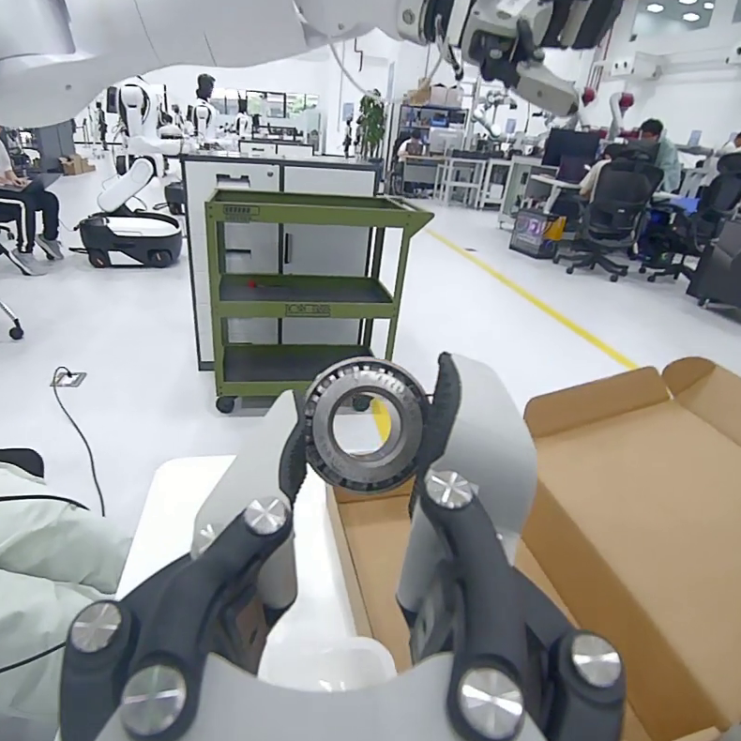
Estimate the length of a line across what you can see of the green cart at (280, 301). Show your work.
Actual span ≈ 63.5 cm
Opposite edges: (211, 301), (400, 301)
Span in pixels = 400 - 211 = 189 px
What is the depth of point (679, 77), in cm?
467.8
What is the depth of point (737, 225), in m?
2.507
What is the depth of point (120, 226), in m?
3.066
